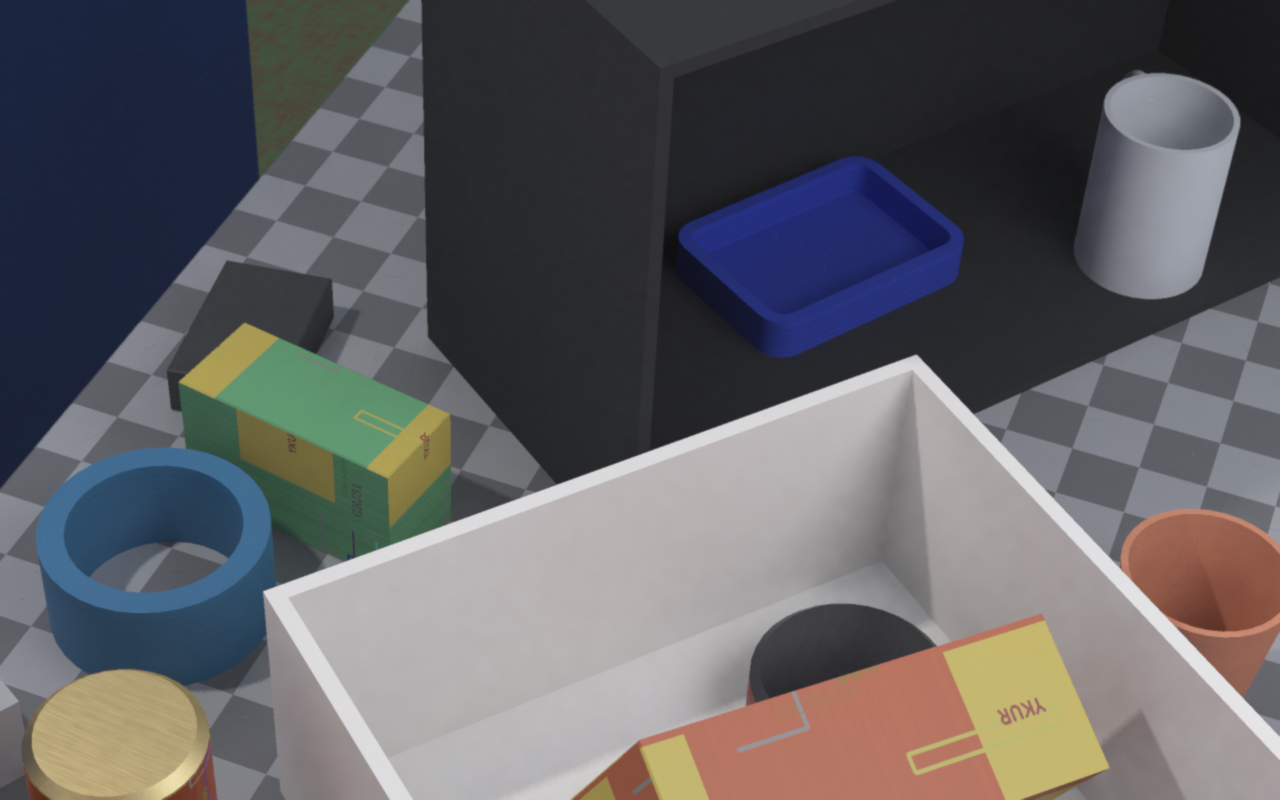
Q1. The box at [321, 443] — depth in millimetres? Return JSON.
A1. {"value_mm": 1071}

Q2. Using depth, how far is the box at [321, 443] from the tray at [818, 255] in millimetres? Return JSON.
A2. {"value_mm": 321}

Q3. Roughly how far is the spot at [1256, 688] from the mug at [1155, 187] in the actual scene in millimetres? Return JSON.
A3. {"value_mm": 269}

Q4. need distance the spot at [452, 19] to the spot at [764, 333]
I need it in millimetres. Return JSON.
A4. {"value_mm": 239}

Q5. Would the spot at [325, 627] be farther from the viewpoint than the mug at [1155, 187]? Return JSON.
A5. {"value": false}

